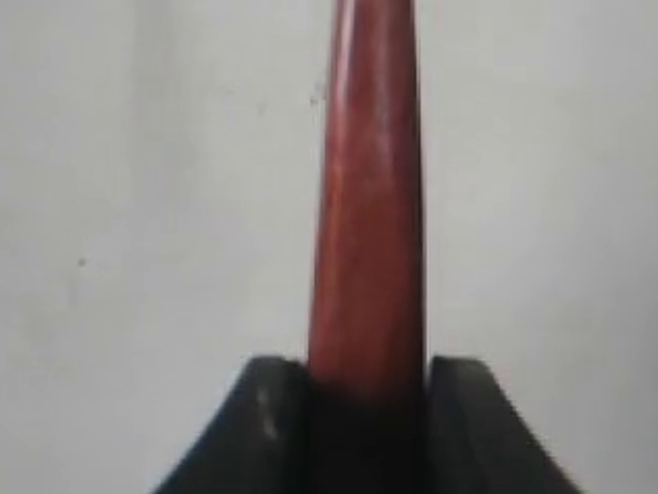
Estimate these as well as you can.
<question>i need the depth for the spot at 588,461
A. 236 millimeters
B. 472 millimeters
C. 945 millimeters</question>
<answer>A</answer>
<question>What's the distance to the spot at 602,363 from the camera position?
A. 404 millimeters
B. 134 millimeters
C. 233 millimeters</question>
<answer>C</answer>
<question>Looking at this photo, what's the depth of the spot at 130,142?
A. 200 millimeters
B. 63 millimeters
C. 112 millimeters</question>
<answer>A</answer>
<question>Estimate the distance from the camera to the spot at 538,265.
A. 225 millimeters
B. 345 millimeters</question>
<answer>A</answer>
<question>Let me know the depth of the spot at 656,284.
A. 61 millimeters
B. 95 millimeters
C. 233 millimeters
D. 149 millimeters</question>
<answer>C</answer>
